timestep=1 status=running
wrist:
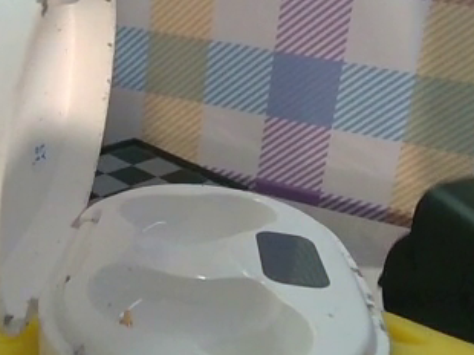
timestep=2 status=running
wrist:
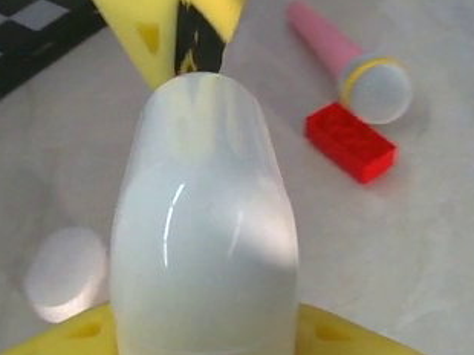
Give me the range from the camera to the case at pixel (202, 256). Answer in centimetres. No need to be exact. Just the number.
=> 6
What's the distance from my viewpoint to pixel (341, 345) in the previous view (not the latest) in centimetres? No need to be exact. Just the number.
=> 6
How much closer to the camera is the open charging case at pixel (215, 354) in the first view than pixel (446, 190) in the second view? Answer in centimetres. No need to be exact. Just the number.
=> 37
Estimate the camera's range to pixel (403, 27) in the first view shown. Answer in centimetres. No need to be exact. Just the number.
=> 71
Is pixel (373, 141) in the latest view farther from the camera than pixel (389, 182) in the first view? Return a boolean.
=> false
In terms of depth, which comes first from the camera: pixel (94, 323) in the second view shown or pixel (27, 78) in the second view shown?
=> pixel (94, 323) in the second view shown
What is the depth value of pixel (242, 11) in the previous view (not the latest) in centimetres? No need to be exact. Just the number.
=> 76
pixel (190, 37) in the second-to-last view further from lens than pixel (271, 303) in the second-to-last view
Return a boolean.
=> true
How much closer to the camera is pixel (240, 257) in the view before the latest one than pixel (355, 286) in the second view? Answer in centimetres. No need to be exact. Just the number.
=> 31
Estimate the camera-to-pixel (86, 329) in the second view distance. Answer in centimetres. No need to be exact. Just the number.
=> 8
